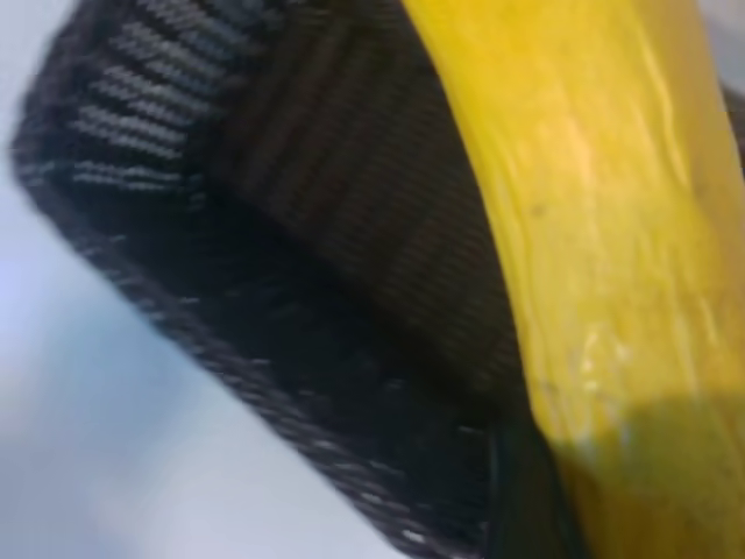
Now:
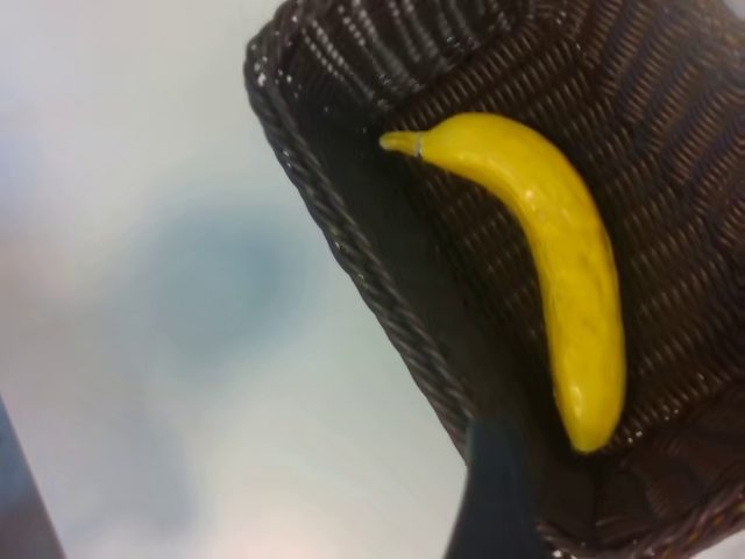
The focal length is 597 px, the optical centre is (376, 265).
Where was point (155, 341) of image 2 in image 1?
[74, 456]
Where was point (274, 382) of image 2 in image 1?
[191, 459]
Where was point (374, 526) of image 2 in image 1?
out of view
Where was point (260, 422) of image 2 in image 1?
[190, 504]
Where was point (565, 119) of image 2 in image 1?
[379, 88]
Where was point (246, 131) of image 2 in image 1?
hidden
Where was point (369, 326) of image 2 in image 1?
hidden
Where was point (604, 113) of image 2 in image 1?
[415, 66]
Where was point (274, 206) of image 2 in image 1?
hidden
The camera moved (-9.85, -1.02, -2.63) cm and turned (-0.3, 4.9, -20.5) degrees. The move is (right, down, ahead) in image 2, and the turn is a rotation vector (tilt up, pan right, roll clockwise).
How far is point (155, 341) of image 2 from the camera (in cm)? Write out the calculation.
Match in image 1: (74, 456)
Lens distortion: small
Corrected for the turn = (74, 456) rotated by (0.3, -4.9, 20.5) degrees = (-43, 329)
Disparity in x = -43 - 155 = -198 px
Pixels from centre = -43 - 376 = -419 px
Depth = (focal length * move right - pixels from centre * move ahead) / disparity = (597 * (-9.85) - (-419) * (-2.63)) / (-198) = (-5880.45 - 1101.97) / (-198) = -6982.42 / (-198) = 35.3 cm
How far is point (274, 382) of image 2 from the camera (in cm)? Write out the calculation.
Match in image 1: (191, 459)
Lens distortion: small
Corrected for the turn = (191, 459) rotated by (0.3, -4.9, 20.5) degrees = (76, 374)
Disparity in x = 76 - 274 = -198 px
Pixels from centre = 76 - 376 = -300 px
Depth = (focal length * move right - pixels from centre * move ahead) / disparity = (597 * (-9.85) - (-300) * (-2.63)) / (-198) = (-5880.45 - 789) / (-198) = -6669.45 / (-198) = 33.7 cm
